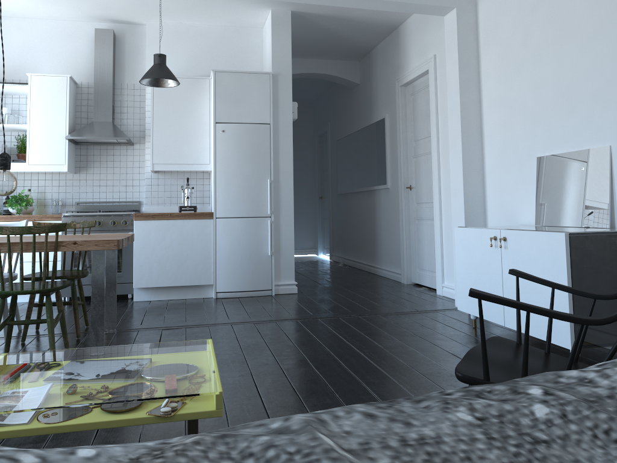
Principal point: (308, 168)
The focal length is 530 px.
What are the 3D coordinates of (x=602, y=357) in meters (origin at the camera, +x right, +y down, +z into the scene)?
(1.69, 1.09, 3.06)

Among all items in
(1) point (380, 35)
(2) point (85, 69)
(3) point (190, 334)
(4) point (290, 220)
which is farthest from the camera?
(1) point (380, 35)

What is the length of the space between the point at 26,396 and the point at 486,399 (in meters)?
7.54

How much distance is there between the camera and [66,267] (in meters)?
5.29

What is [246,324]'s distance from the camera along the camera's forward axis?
4122 millimetres

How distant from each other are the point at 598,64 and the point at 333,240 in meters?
6.46

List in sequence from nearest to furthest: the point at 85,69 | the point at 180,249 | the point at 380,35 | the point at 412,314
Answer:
the point at 412,314
the point at 180,249
the point at 85,69
the point at 380,35

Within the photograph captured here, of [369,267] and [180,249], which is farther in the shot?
[369,267]

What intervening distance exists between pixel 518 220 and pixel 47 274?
3.59 meters

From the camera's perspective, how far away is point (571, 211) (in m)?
3.52

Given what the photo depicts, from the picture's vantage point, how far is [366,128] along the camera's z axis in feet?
25.0

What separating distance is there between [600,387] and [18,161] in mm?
6184

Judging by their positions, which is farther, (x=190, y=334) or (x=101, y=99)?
(x=101, y=99)

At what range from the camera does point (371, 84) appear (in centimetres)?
745

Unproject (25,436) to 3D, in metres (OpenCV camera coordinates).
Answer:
(-0.69, 0.65, 1.29)

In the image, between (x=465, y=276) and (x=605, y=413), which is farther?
(x=465, y=276)

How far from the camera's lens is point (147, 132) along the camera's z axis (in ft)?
19.9

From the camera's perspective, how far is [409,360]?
10.1 feet

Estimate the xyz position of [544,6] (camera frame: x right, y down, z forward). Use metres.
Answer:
(1.71, -1.17, 3.85)

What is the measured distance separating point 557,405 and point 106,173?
634 centimetres

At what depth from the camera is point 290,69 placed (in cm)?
586

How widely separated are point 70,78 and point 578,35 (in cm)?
490

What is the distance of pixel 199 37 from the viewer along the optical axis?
6.29 metres
